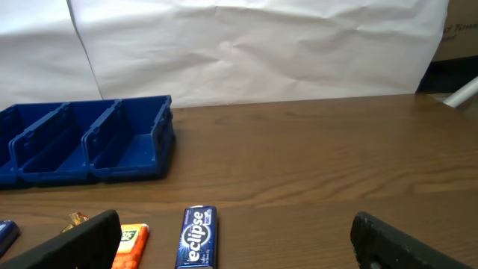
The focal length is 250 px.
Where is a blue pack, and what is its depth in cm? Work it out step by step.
Position in the image: (198, 239)
Opposite edges: (180, 236), (216, 237)
Apparent span = sqrt((216 - 180)^2 + (237 - 236)^2) = 36 px
Actual span: about 3.9 cm
Depth = focal length * actual span / apparent span = 250 * 3.9 / 36 = 27.1 cm
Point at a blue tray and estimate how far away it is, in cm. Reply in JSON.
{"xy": [67, 152], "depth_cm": 44.4}
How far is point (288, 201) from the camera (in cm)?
33.3
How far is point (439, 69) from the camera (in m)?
0.722
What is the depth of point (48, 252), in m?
0.062
